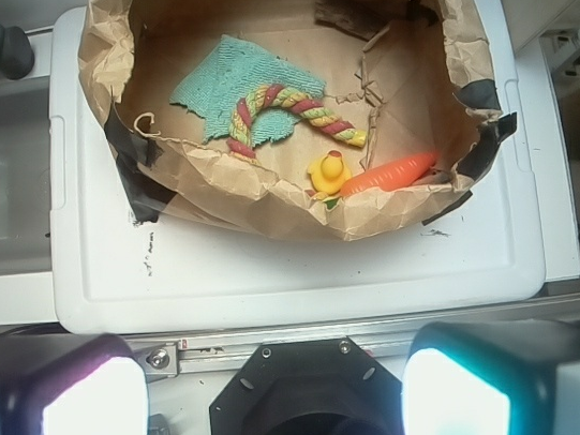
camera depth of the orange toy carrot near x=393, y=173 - 27.3 centimetres
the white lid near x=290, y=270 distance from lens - 28.4 centimetres
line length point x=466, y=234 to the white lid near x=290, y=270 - 14.9 centimetres
